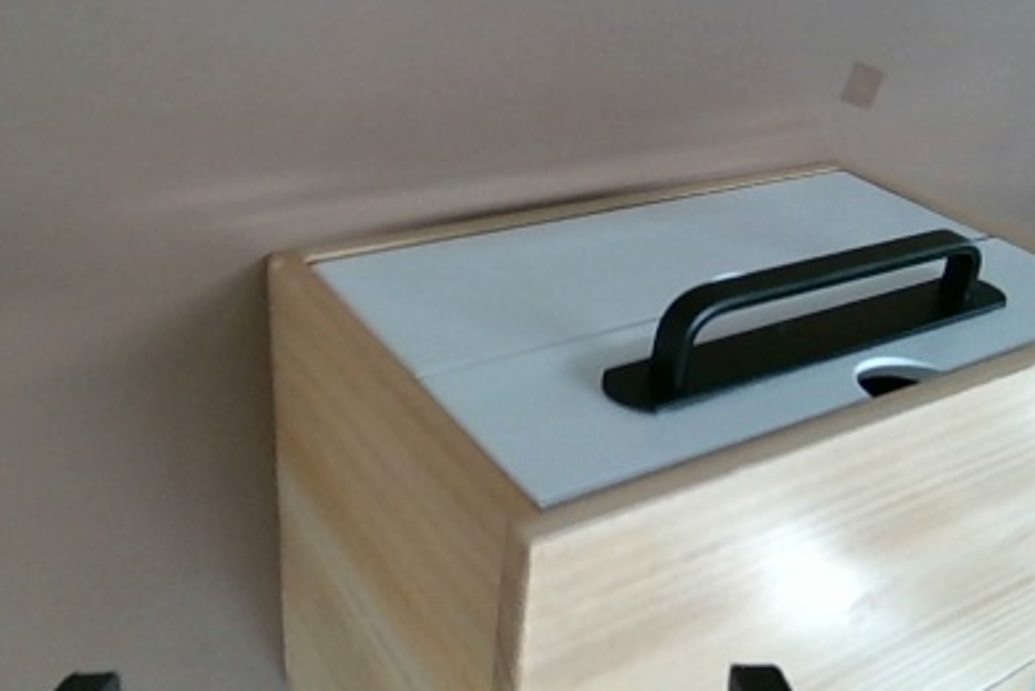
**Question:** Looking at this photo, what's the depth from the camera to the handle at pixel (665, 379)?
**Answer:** 0.35m

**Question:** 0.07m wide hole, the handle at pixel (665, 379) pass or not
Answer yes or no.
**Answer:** yes

